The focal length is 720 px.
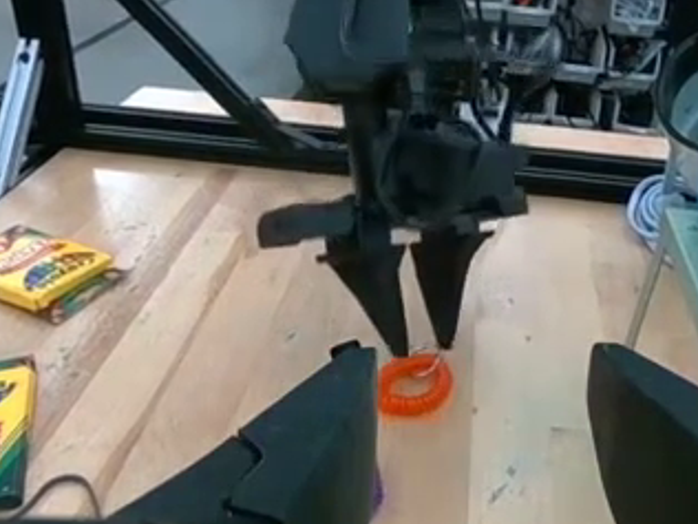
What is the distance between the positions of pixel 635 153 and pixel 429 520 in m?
0.506

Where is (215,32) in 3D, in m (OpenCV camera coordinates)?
(-0.657, -1.146, 3.601)

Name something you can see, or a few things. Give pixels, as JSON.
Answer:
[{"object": "orange band", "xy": [414, 383]}]

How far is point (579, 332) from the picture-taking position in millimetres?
498

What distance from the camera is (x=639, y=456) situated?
3.31 inches

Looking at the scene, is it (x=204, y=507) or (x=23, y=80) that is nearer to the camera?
(x=204, y=507)

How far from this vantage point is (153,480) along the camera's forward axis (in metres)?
0.391

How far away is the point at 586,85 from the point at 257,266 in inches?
74.99

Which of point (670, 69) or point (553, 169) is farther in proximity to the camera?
point (553, 169)

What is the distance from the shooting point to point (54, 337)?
491 millimetres

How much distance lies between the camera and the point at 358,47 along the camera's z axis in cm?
34.3

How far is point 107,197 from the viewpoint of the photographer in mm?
655

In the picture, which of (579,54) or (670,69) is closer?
(670,69)

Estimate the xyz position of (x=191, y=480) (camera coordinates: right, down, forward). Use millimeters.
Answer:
(-14, 20, 67)

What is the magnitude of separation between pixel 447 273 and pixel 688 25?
204.1 cm

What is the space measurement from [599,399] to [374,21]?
28.2 centimetres

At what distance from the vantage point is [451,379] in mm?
455

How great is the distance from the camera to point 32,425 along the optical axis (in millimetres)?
424
